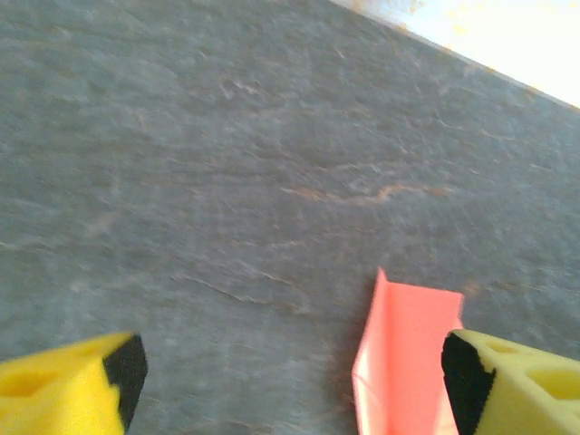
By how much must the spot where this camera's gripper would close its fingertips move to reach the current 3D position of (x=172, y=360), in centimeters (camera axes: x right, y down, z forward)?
(-7.2, 5.5, 13.0)

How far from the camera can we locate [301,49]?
40.5 cm

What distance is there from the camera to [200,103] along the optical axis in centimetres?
32.7

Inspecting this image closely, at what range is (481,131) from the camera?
1.390ft

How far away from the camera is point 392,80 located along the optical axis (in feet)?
1.39

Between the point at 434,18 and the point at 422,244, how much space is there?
335mm

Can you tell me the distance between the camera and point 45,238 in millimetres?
237

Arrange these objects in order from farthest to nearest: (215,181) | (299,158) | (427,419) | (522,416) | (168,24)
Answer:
(168,24)
(299,158)
(215,181)
(427,419)
(522,416)

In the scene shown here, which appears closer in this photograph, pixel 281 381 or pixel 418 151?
pixel 281 381

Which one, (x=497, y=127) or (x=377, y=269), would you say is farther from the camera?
(x=497, y=127)

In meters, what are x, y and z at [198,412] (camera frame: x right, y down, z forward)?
(-0.053, 0.118, 0.214)

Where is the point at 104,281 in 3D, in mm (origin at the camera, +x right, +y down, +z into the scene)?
(-120, 42, 234)

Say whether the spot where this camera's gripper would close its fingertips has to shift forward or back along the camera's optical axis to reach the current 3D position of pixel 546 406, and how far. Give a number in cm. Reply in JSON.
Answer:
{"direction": "back", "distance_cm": 3.6}

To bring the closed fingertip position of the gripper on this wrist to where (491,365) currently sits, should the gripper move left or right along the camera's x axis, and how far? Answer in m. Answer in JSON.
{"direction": "right", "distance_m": 0.039}

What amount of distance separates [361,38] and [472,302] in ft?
1.11

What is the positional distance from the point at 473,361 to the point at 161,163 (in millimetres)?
264

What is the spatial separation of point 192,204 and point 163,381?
0.13 m

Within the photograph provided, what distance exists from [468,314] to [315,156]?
7.52 inches

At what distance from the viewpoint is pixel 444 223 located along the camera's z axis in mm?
339

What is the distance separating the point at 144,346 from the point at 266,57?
308 mm

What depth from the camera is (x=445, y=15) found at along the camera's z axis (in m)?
0.47

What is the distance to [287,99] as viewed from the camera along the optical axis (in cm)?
36.0

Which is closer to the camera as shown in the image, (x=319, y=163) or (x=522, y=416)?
(x=522, y=416)

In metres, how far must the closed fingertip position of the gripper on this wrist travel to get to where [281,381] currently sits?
0.16

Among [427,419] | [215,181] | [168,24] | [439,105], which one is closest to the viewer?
[427,419]

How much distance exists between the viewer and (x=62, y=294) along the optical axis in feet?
0.73

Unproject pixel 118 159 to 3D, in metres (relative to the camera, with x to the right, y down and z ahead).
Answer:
(-0.131, -0.046, 0.278)
